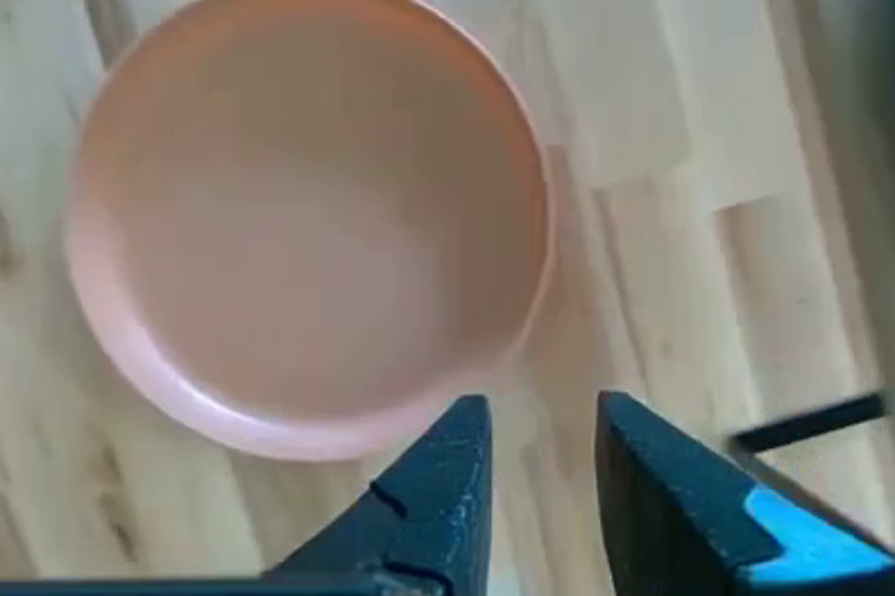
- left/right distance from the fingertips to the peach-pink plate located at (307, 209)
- left 81 millimeters
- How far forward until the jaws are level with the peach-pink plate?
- 199 millimeters
